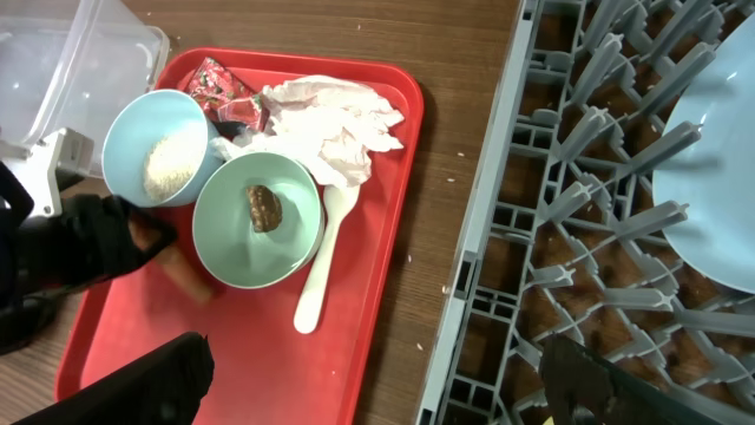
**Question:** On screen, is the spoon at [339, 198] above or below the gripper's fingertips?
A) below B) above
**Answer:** B)

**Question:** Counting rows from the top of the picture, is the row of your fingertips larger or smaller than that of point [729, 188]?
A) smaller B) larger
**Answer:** B)

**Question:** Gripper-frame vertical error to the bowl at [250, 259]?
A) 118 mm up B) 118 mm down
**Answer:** B)

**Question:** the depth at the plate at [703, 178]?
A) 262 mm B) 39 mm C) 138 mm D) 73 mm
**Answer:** A)

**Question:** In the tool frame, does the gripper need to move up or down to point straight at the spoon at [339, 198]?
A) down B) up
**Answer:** A)

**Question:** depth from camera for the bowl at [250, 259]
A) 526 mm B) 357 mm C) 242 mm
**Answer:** B)

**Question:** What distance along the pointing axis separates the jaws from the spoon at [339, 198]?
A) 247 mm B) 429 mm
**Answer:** A)

